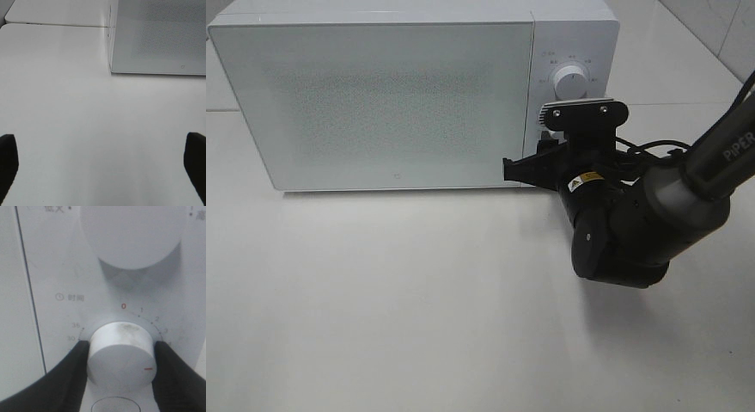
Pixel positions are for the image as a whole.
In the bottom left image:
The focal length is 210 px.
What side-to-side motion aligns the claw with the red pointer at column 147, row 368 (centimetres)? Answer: right by 1.3 cm
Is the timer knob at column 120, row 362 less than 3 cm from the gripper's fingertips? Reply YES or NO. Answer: YES
